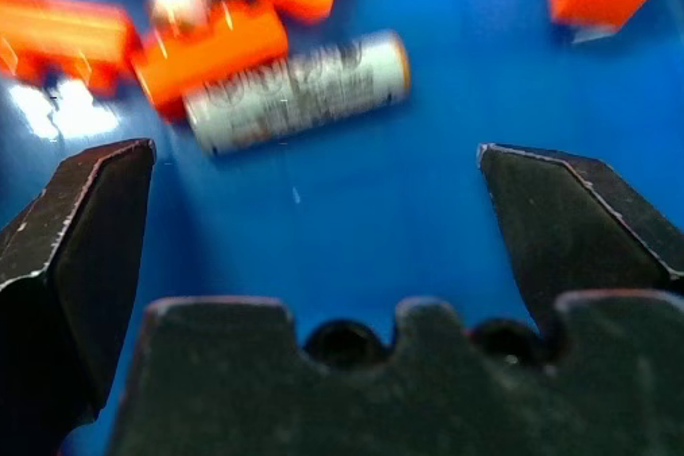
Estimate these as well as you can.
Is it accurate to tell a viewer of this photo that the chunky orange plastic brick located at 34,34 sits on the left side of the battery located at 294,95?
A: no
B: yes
B
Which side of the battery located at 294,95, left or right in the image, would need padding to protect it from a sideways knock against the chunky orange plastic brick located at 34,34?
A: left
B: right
A
